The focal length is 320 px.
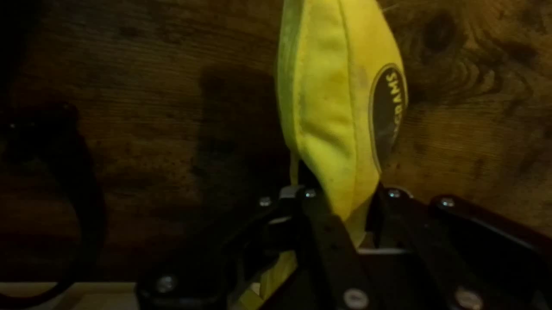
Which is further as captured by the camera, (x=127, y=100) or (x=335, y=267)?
(x=127, y=100)

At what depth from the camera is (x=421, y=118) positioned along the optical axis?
241 mm

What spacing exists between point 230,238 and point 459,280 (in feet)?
0.20

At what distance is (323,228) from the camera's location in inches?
3.81

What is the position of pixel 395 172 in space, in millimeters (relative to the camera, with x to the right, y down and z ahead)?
(95, 14, 254)

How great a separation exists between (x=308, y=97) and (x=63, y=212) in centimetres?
17.7

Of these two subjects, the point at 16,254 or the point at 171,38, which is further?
the point at 16,254

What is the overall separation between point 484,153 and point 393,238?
0.21 m

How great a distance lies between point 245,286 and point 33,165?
0.16 m

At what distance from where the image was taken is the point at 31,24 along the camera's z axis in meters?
0.16

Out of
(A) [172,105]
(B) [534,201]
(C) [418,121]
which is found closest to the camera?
(A) [172,105]

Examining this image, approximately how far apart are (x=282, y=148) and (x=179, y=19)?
0.10 meters

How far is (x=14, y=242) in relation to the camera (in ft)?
0.66

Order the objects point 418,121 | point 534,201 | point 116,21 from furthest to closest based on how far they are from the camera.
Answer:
point 534,201
point 418,121
point 116,21

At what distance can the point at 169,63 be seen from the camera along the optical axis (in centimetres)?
18.4

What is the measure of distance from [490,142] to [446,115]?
0.184 ft

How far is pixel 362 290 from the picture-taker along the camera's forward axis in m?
0.07

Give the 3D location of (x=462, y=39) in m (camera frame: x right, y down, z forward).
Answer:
(0.131, -0.082, 0.224)

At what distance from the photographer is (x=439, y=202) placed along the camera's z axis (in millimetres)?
121

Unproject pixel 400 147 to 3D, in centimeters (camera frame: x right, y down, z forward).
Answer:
(9.5, -0.7, 24.6)

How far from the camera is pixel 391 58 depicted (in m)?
0.12

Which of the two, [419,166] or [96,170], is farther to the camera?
[419,166]

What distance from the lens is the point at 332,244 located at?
3.52 inches
